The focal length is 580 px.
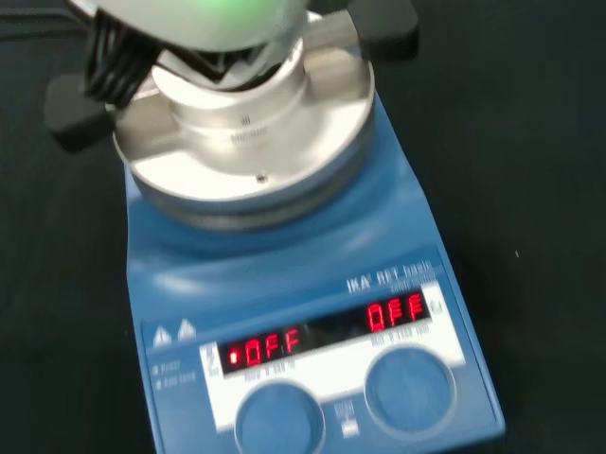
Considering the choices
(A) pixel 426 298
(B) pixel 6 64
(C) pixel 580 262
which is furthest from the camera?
(B) pixel 6 64

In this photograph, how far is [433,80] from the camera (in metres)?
0.422

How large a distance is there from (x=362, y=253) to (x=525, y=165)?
14.6 cm

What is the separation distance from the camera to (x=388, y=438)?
26.4 cm

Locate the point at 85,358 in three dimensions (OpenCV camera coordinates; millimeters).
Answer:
(-127, 76, 337)

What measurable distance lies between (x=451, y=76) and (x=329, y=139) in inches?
6.82

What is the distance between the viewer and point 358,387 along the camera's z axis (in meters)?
0.274

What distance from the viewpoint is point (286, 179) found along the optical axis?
0.284 m

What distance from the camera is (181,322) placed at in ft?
0.967

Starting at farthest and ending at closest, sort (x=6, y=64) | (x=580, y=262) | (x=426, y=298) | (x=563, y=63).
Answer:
(x=6, y=64) > (x=563, y=63) > (x=580, y=262) > (x=426, y=298)

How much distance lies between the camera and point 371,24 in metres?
0.292

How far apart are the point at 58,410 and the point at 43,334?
0.165 feet

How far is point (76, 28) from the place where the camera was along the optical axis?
50.3cm

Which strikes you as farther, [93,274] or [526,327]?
[93,274]

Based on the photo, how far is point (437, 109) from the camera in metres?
0.406

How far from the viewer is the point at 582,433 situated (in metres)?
0.285

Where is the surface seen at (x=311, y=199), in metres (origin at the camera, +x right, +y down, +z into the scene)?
(0.003, -0.015, 0.297)

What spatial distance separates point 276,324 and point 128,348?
0.103 m

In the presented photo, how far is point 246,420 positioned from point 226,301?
0.194ft

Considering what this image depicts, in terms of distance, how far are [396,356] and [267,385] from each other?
2.49 inches

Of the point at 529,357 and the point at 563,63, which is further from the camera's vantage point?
the point at 563,63

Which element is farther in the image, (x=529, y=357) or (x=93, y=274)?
(x=93, y=274)

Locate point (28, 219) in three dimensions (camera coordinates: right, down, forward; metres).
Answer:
(-0.188, -0.005, 0.397)
